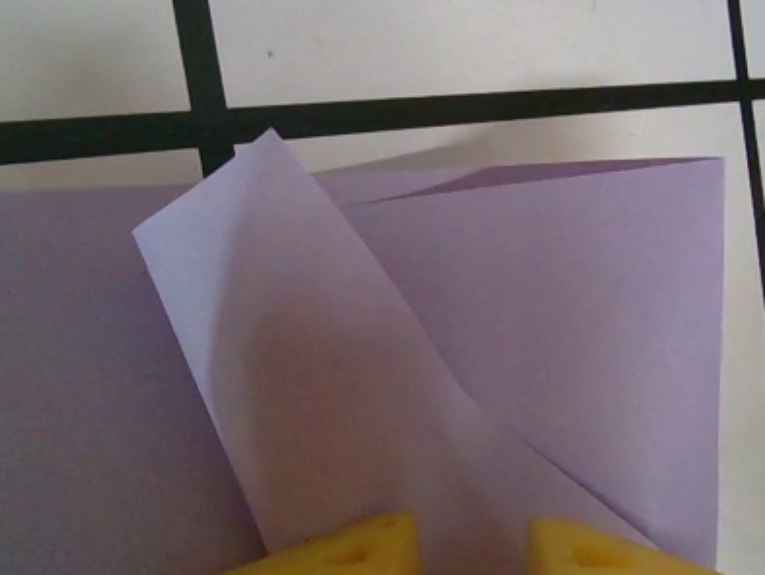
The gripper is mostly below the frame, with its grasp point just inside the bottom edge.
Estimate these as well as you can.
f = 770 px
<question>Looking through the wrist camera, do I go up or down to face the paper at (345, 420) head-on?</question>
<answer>Move up in the image.</answer>
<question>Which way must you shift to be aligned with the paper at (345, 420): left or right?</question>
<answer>My answer: left.</answer>
